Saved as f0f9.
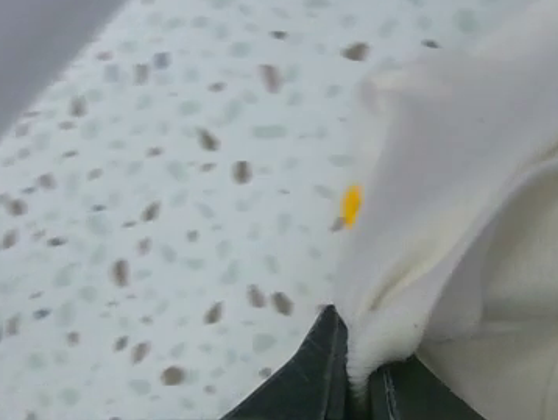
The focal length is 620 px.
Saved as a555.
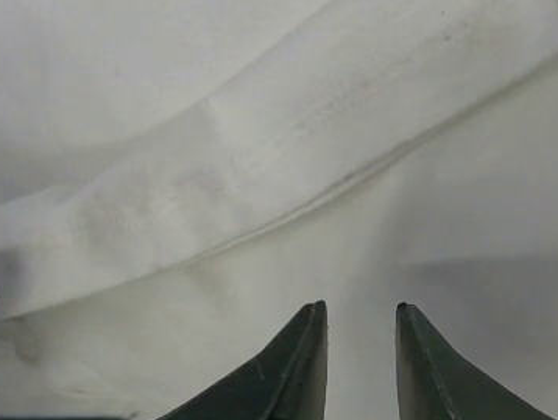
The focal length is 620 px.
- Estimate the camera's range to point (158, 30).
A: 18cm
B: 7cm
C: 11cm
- A: 18cm
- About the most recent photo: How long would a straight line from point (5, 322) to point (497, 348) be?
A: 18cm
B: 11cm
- A: 18cm
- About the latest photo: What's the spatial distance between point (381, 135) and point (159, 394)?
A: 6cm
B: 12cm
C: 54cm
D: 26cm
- B: 12cm
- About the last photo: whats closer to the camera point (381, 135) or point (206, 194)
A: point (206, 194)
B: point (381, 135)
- B: point (381, 135)
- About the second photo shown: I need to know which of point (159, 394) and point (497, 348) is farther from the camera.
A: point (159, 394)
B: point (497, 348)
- A: point (159, 394)
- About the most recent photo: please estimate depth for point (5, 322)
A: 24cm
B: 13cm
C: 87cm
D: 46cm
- A: 24cm
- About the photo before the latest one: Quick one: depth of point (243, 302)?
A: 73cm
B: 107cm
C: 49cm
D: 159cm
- C: 49cm
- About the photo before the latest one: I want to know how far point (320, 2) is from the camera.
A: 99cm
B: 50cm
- B: 50cm
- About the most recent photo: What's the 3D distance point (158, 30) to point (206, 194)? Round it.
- 5cm
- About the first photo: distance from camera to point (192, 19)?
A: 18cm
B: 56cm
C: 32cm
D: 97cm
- B: 56cm
